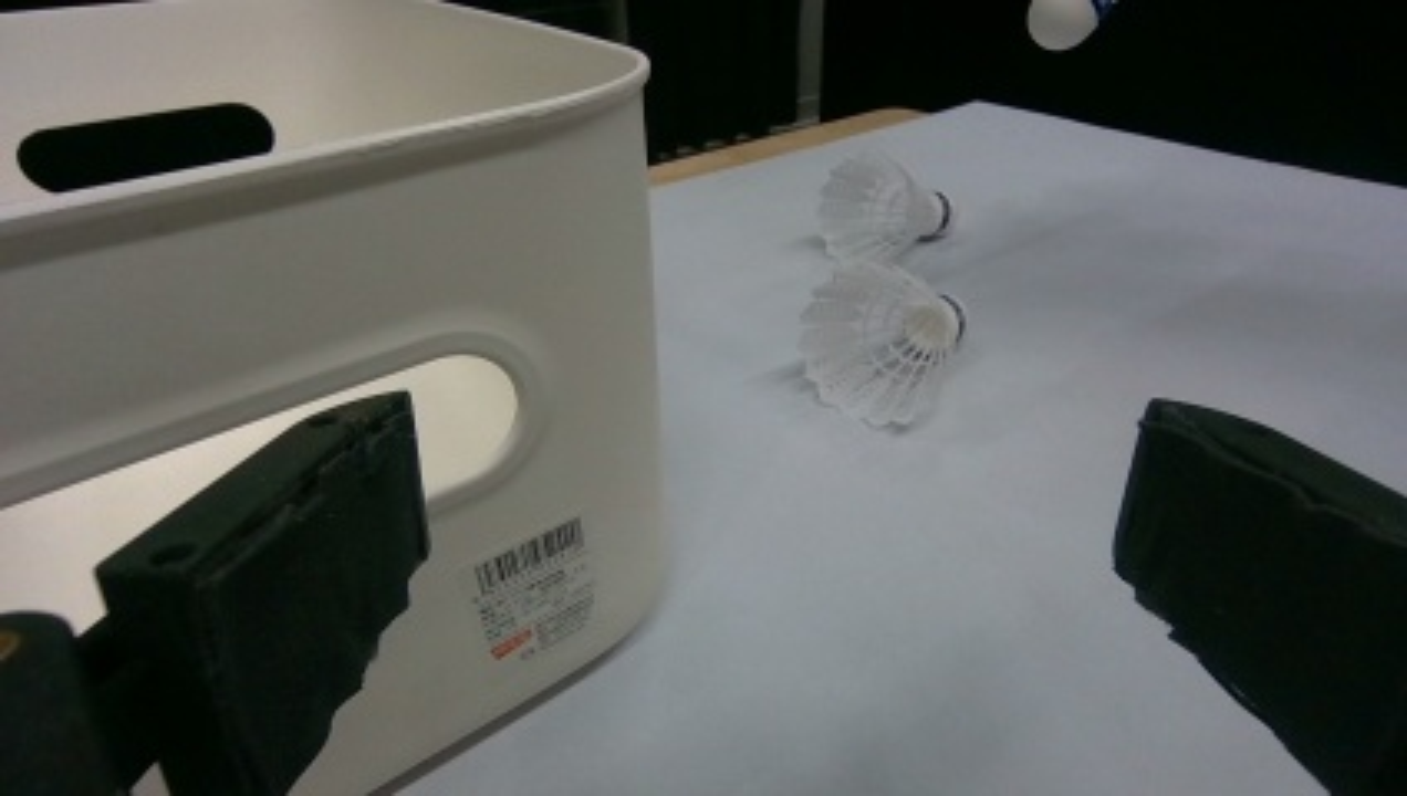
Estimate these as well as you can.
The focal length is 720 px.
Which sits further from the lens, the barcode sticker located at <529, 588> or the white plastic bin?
the barcode sticker
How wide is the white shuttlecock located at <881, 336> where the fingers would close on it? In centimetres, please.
5.7 cm
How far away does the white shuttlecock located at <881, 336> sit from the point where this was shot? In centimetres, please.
29.4 cm
